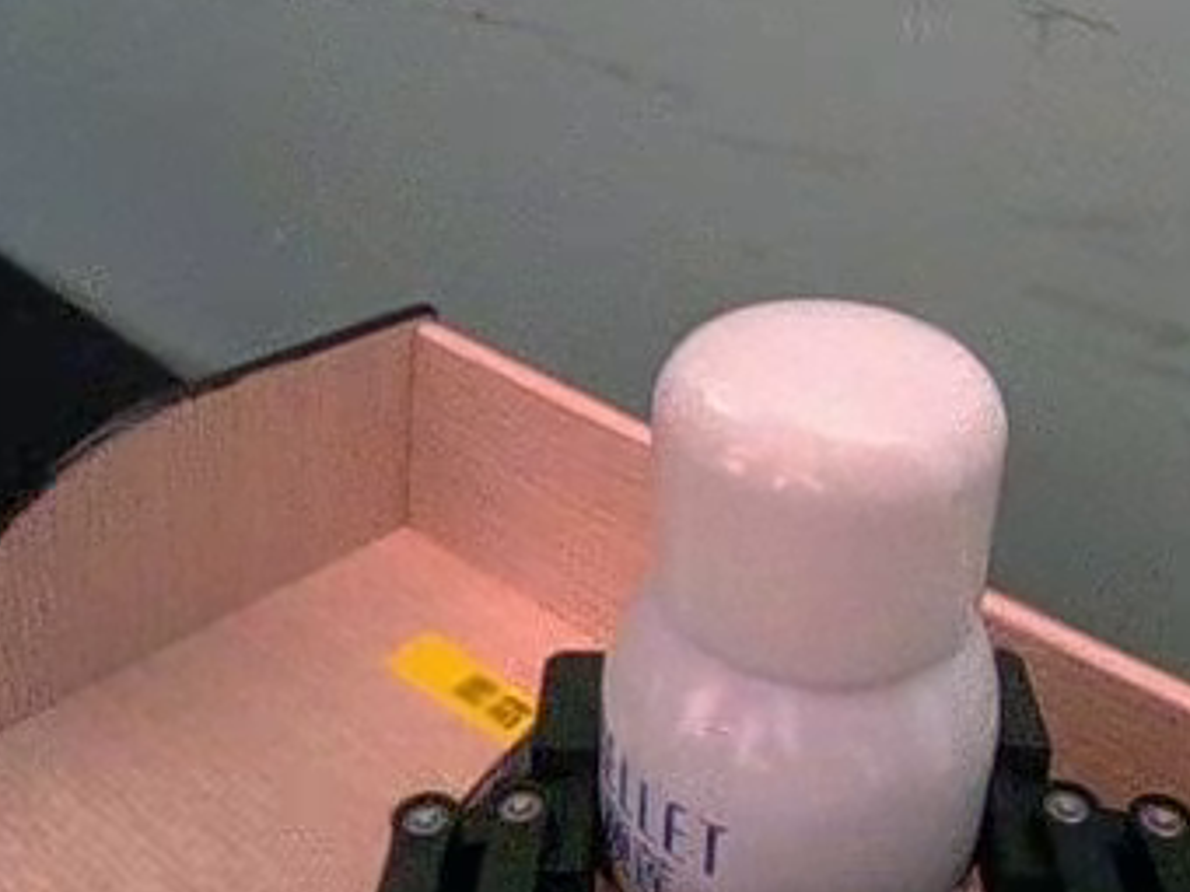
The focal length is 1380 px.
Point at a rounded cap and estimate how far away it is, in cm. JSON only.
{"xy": [824, 432], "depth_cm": 11.9}
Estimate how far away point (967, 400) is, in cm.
12.6
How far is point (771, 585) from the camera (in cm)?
12.2
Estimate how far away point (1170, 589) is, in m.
0.30
